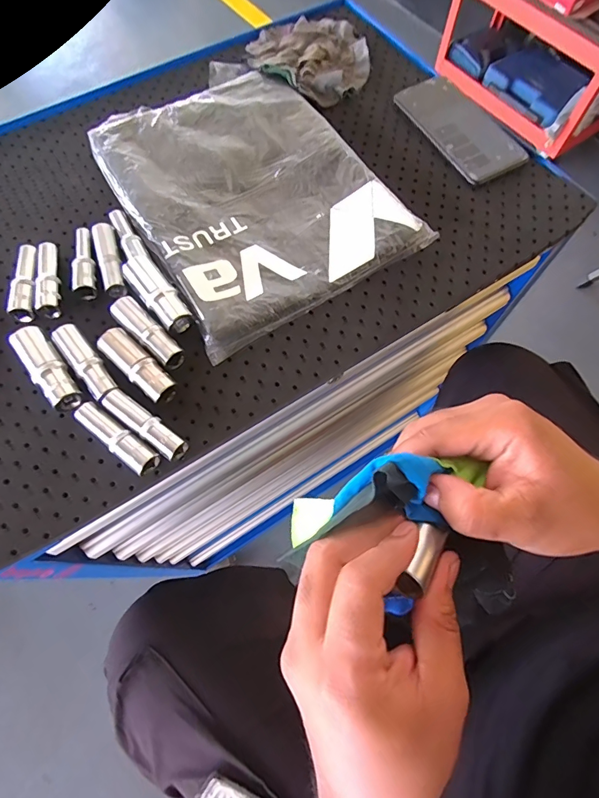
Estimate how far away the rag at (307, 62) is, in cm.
53.3
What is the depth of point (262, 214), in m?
0.44
